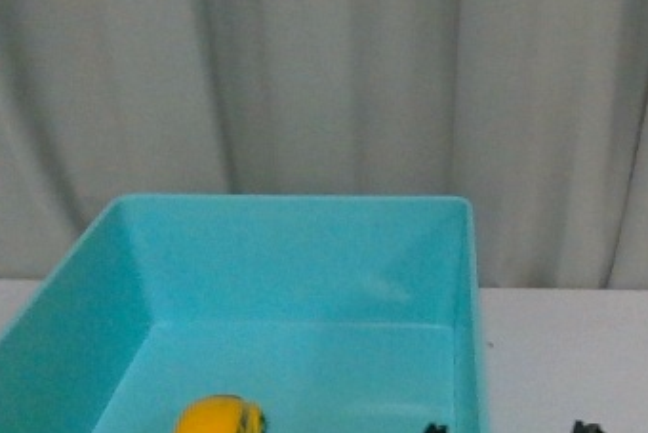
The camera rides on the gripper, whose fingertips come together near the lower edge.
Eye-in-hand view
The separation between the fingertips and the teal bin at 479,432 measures 22.7 cm.
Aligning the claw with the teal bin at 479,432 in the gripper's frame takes 1.2 cm right and 15.2 cm down.
